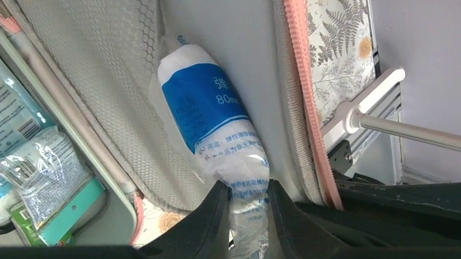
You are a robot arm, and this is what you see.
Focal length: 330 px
does the gripper need to shift right to line up with the green packet seen at <20, 217>
(yes/no) no
How far is it, along the gripper's heading, from the fingertips to the green packet seen at <20, 217>? Tell me briefly. The axial distance from the jaws to the green packet seen at <20, 217> is 5.0 cm.
